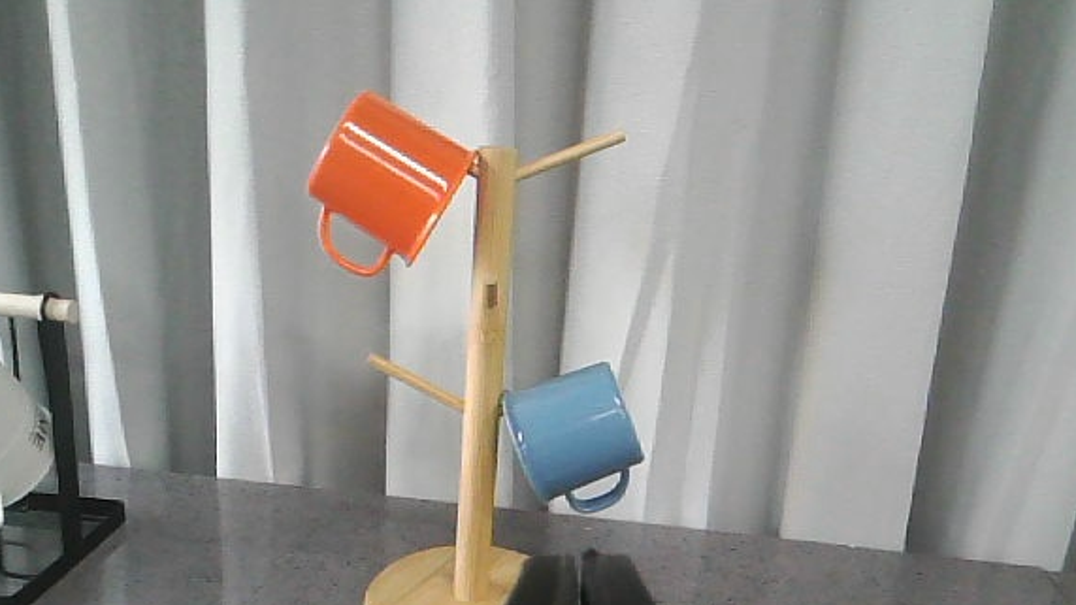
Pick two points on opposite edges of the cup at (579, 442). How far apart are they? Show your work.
True size ≈ 6.7 cm
Edge pixels: (521, 462), (631, 425)
Size in the image = √((631 − 521)² + (462 − 425)²) = 116 px
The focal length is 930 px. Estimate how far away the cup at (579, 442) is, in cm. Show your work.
Distance = focal length × true size ÷ size in the image = 930 × 6.7 ÷ 116 = 53.7 cm
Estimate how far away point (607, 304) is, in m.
0.669
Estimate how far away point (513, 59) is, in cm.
60.9
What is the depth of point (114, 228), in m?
0.681
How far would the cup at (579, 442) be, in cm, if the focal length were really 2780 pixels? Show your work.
Distance = focal length × true size ÷ size in the image = 2780 × 6.7 ÷ 116 = 160.6 cm
